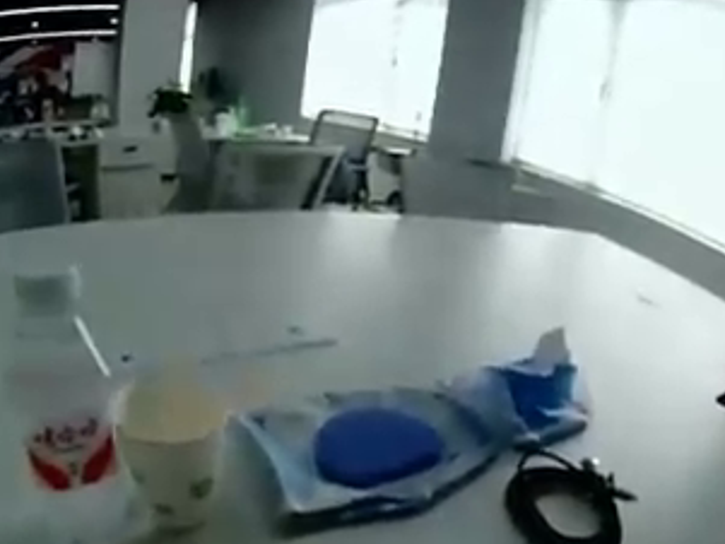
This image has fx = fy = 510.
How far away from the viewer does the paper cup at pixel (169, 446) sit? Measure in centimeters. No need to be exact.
Approximately 25 cm.
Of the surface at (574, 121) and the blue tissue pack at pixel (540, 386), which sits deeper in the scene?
The surface at (574, 121).
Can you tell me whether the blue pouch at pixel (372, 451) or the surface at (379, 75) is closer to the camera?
The blue pouch at pixel (372, 451).
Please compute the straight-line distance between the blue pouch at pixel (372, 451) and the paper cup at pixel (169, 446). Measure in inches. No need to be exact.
Approximately 6 in.
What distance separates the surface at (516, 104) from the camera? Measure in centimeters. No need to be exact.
Approximately 260 cm.
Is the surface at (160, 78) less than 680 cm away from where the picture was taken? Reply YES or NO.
YES.
